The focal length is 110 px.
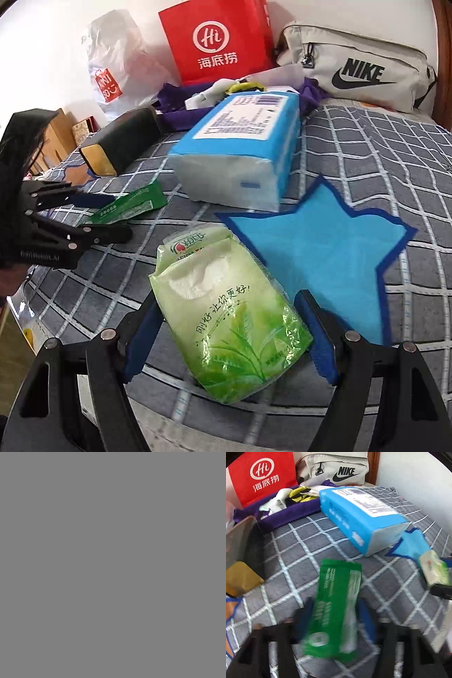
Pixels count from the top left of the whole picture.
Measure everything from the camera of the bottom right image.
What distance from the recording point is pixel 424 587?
0.433 ft

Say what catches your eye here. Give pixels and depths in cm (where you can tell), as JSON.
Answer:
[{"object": "red bag", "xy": [263, 476]}, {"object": "Nike bag", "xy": [338, 469]}, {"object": "flat green packet", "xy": [336, 608], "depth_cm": 10.6}, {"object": "big blue tissue pack", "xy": [358, 518], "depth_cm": 12.4}]

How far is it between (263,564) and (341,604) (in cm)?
13.6

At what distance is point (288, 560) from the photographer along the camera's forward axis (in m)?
0.150

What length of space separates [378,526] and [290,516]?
0.575ft

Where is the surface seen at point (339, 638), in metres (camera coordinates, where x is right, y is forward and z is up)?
(0.001, 0.093, -0.076)

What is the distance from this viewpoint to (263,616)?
10.1 cm

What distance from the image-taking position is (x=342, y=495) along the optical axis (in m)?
0.158

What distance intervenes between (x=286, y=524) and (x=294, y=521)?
19 millimetres

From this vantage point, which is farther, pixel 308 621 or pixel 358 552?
pixel 358 552

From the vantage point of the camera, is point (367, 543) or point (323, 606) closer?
point (323, 606)

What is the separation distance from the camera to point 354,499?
151 millimetres

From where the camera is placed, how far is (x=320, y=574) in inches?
4.94

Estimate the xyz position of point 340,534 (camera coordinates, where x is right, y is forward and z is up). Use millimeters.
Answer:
(2, 183, 53)

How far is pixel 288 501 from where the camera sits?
0.231m

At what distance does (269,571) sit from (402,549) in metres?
0.229

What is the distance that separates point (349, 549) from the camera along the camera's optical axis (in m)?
0.165

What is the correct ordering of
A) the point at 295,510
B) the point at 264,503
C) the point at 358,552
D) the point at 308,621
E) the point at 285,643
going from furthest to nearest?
1. the point at 264,503
2. the point at 295,510
3. the point at 358,552
4. the point at 308,621
5. the point at 285,643
